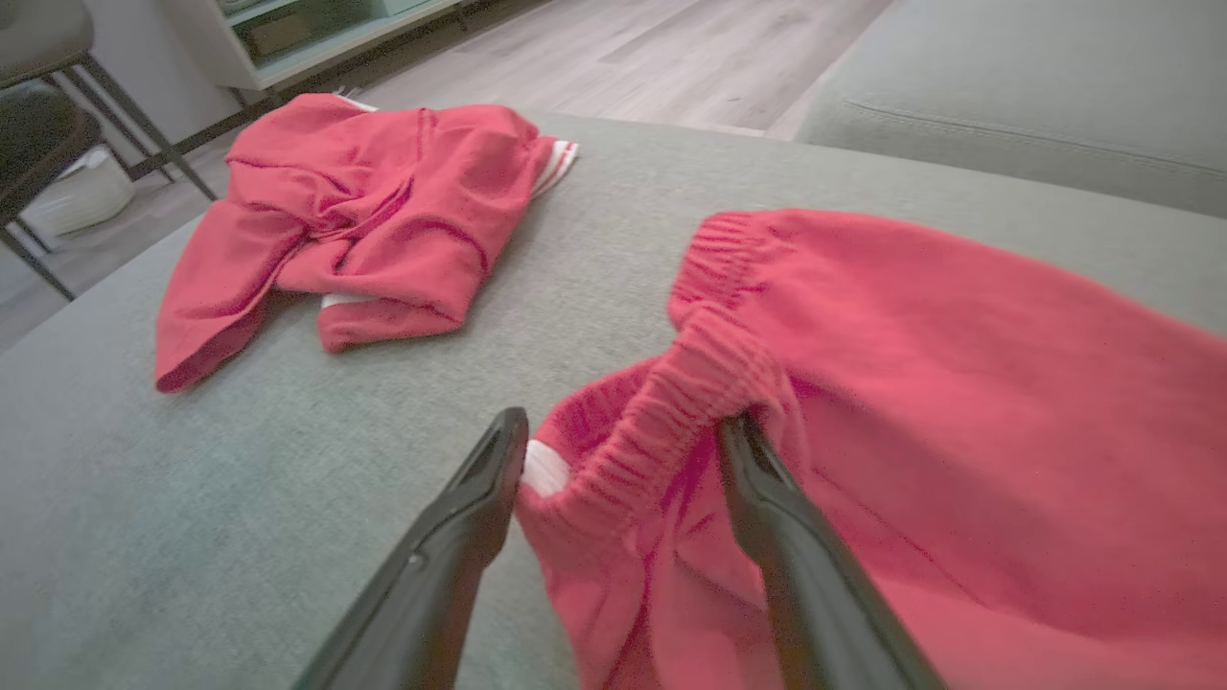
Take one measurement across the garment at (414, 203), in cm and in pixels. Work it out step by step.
Physical span ≈ 22.1 cm
Endpoints: (182, 255), (565, 171)
Apparent span = √((565 − 182)² + (255 − 171)²) = 392 px
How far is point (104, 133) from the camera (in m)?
1.371
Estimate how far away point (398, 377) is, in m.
0.199
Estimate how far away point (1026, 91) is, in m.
0.353
